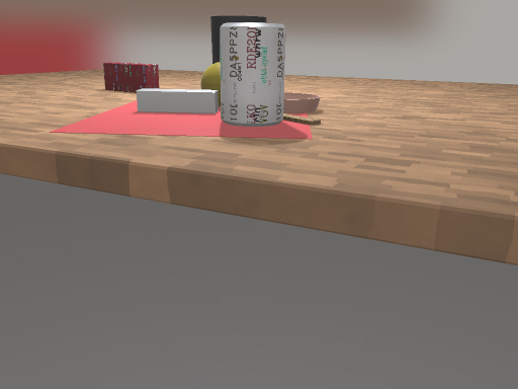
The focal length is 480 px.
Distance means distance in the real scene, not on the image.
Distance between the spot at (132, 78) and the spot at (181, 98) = 29.4 centimeters
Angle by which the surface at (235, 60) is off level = 90°
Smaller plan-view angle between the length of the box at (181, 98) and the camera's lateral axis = 4°
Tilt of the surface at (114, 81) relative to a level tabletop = 90°
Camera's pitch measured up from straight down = 73°
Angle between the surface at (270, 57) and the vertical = 0°
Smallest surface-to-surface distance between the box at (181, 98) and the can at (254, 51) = 4.6 centimeters
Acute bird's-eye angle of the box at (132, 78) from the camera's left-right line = 35°
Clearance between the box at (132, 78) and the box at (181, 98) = 21.5 centimeters
